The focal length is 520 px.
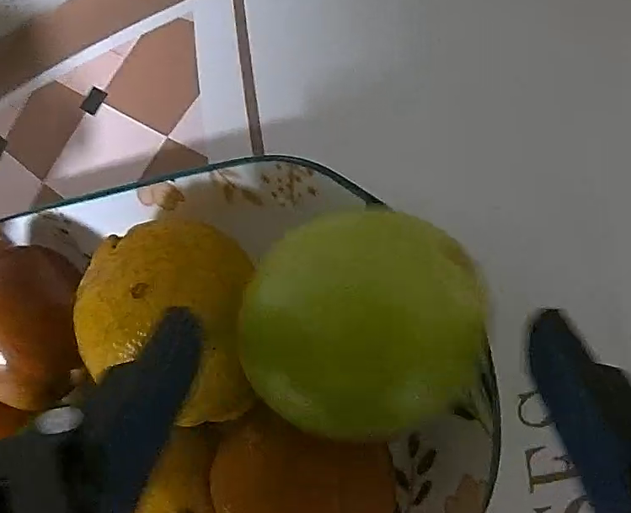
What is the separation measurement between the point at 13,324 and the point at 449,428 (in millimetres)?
151

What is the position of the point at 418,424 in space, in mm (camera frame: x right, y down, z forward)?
(24, 42, 122)

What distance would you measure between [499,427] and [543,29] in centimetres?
12.8

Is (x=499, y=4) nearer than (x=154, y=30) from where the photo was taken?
Yes

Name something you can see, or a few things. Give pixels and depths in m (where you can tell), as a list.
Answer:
- yellow citrus (159, 296)
- blurred green apple (361, 322): 0.110 m

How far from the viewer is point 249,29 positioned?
0.192 metres

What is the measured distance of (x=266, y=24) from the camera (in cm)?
18.9

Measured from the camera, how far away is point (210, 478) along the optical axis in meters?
0.144

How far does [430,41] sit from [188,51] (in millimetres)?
102

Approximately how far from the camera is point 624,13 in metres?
0.139

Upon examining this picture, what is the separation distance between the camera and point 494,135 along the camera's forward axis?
0.159 meters

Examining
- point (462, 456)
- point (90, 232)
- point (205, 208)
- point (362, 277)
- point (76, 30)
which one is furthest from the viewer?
point (76, 30)

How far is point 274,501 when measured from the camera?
0.128 meters

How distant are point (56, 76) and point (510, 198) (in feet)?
0.739

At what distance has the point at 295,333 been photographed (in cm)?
11.6

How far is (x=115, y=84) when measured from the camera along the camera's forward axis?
0.219m

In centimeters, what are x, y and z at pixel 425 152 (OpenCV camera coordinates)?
(3.7, -3.5, 16.9)

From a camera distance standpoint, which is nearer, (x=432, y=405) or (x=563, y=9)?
(x=432, y=405)
